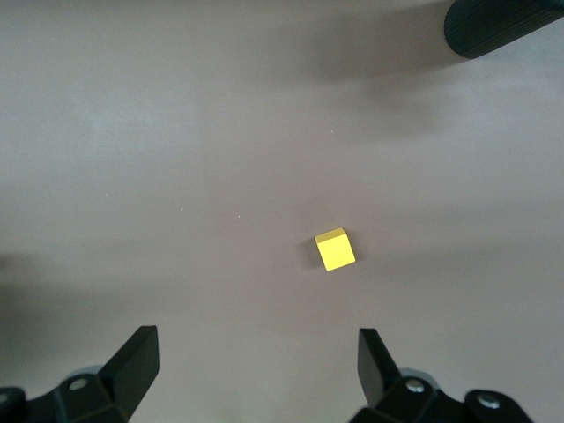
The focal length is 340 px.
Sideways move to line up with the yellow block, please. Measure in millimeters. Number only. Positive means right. 97
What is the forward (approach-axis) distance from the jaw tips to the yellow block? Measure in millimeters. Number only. 379
